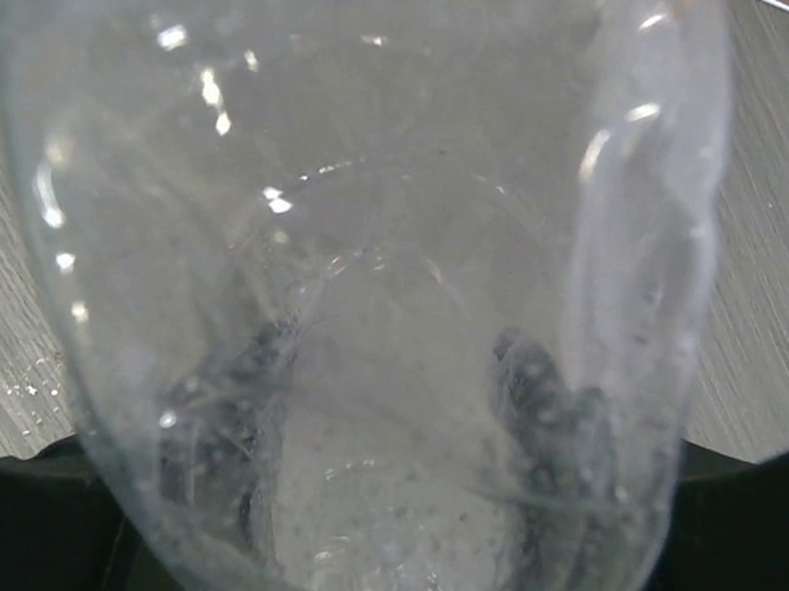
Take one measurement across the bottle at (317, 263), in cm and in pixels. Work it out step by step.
Physical size ≈ 34.5 cm
Edge pixels: (35, 263), (711, 263)
Size in pixels = 711 - 35 = 676 px
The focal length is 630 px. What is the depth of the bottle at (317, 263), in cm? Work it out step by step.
Distance from the camera = focal length · physical size / size in pixels = 630 · 34.5 / 676 = 32.2 cm
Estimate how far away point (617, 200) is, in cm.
33.7
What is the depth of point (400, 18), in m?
0.290
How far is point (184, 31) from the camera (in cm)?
25.4
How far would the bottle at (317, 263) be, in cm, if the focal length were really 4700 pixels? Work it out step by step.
Distance from the camera = focal length · physical size / size in pixels = 4700 · 34.5 / 676 = 239.9 cm
